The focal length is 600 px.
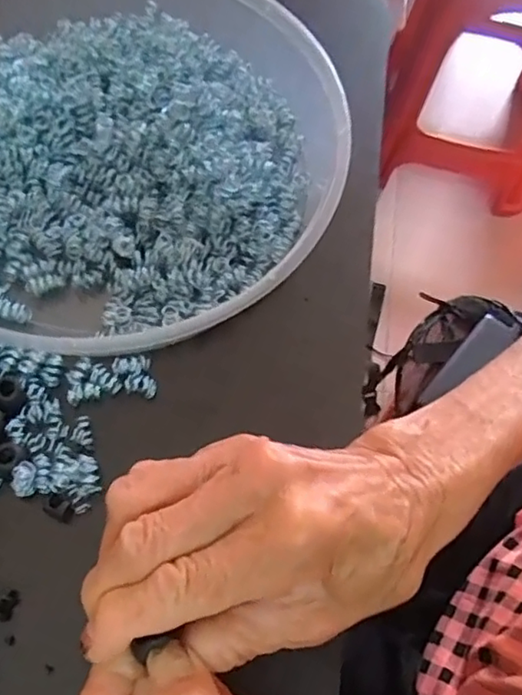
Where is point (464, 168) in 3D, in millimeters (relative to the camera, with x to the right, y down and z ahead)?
(386, -337, 1238)

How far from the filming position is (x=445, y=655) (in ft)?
1.192

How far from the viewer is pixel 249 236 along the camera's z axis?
0.987 feet

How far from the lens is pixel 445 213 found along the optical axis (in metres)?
1.299

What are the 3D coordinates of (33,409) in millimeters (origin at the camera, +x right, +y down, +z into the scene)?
(-102, 28, 263)

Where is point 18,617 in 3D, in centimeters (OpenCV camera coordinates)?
(-10.1, 11.3, 23.4)

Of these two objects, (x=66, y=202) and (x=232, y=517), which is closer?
(x=232, y=517)

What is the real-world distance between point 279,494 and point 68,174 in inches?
8.43

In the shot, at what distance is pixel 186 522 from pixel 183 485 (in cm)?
1.7

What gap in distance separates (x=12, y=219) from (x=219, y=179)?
0.105 metres

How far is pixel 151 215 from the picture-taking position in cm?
30.1

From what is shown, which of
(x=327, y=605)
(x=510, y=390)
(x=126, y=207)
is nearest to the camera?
(x=327, y=605)

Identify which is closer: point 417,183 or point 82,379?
point 82,379

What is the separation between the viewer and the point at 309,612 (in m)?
0.196

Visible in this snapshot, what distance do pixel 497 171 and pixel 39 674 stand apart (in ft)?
4.073

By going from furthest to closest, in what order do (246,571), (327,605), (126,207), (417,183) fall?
(417,183) → (126,207) → (327,605) → (246,571)

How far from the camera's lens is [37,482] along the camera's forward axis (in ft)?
0.812

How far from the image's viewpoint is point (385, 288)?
1232 millimetres

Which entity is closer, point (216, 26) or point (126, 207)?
point (126, 207)

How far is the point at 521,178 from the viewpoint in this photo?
1262 millimetres

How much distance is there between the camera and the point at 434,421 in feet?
0.840

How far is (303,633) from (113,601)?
0.216 ft

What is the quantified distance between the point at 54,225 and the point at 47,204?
1.2cm
